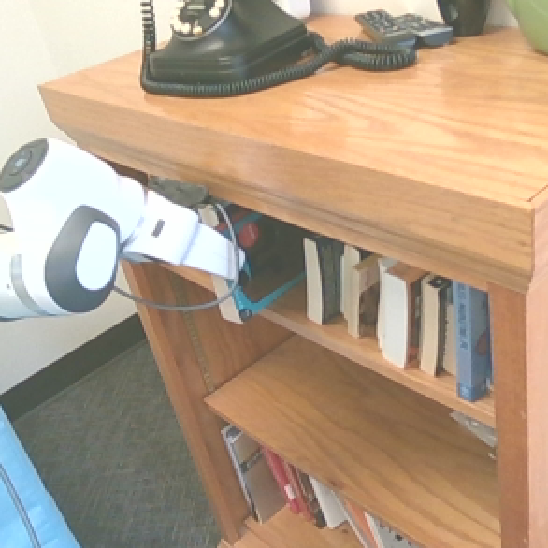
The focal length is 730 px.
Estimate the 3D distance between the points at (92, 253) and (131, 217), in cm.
7.9
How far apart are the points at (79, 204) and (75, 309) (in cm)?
10.6
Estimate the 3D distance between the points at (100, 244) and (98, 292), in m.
0.049
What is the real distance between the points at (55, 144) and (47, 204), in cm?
6.3
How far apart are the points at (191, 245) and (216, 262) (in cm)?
3.6
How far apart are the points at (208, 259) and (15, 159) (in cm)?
22.1
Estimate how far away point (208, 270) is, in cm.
82.5
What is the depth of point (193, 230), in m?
0.805
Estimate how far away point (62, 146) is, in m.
0.731
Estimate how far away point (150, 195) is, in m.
0.819
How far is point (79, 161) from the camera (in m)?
0.738
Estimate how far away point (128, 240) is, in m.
0.803
